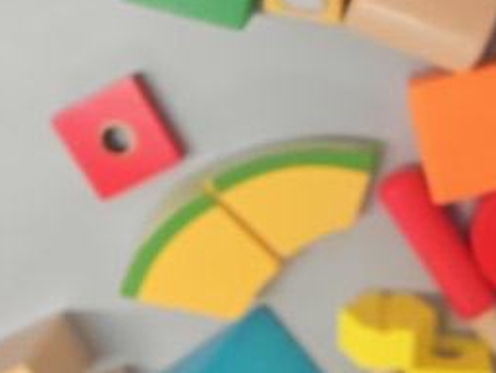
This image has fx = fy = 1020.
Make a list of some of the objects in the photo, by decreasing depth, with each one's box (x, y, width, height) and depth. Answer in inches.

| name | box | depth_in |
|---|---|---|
| red square block | [52, 75, 129, 124] | 14.2 |
| toy melon slice | [207, 141, 171, 118] | 13.8 |
| toy melon slice | [122, 186, 160, 135] | 13.8 |

